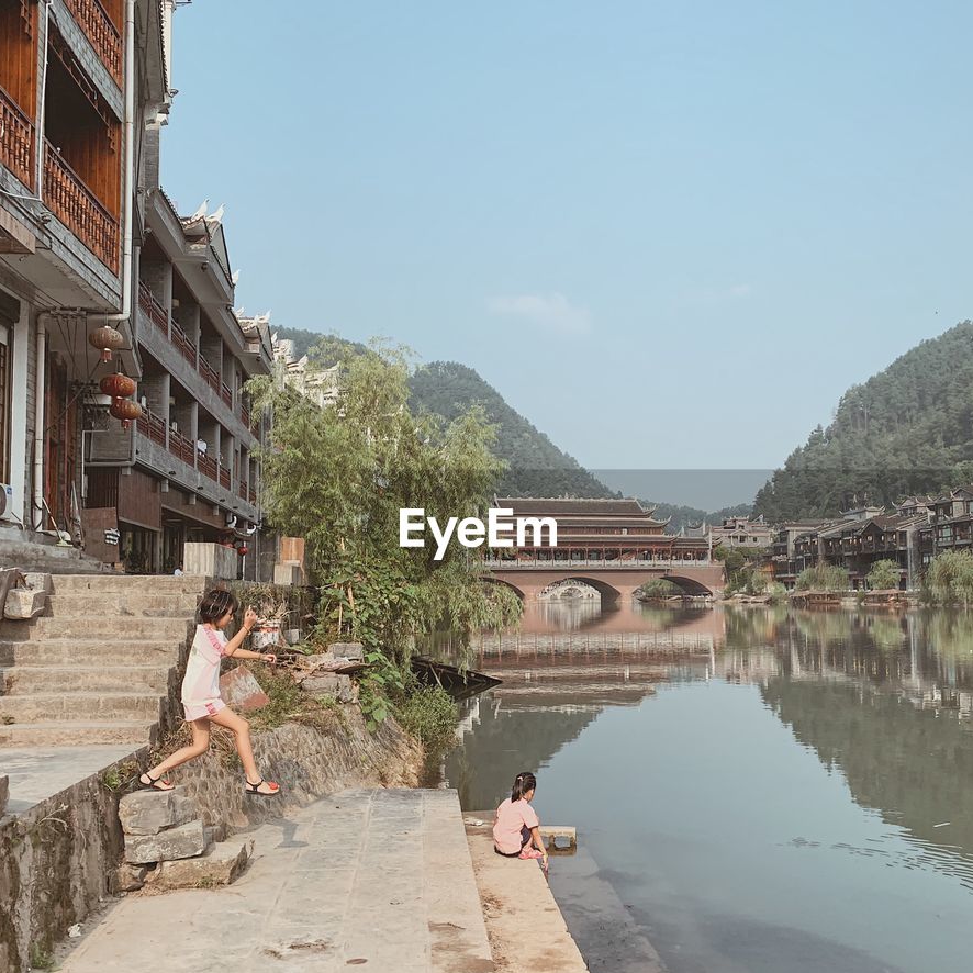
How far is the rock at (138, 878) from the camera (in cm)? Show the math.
Endpoints: (116, 870), (152, 870)
Physical span: about 19.2 cm
Apparent span = 152 - 116 = 36 px
Focal length: about 1040 px
Distance from the camera = focal length * physical span / apparent span = 1040 * 19.2 / 36 = 554.7 cm
